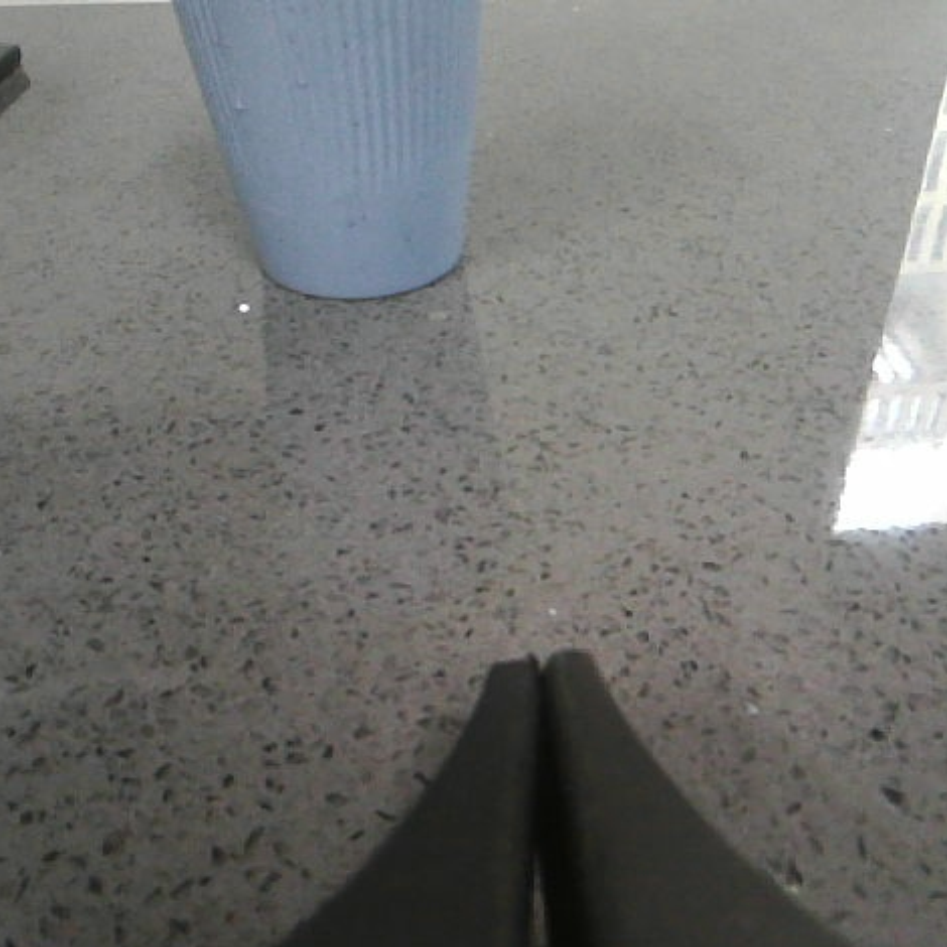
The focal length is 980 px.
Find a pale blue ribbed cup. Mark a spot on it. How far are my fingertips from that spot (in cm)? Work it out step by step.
Where the fingertips would meet: at (553, 730), depth ≈ 11.7 cm
Pale blue ribbed cup: at (333, 131), depth ≈ 22.8 cm
Ahead = object depth - fingertip depth = 22.8 - 11.7 = 11.1 cm
Right of the fingertips ≈ -5.0 cm
Down from the fingertips ≈ -10.8 cm
Distance = sqrt(ahead^2 + right^2 + down^2) = sqrt(11.1^2 + (-5.0)^2 + (-10.8)^2) = 16.3 cm
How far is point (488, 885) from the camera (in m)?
0.070
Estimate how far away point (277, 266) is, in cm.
26.5
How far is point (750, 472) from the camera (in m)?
0.206
